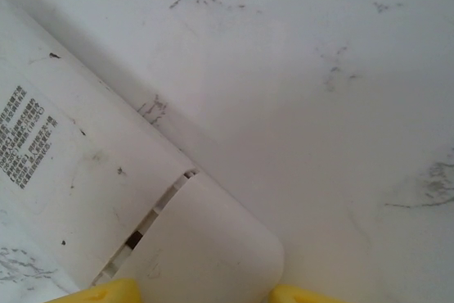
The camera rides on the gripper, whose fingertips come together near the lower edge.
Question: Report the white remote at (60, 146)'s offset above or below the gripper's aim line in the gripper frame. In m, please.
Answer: Shift 0.039 metres up.

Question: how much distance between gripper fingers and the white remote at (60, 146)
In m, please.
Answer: It measures 0.061 metres.

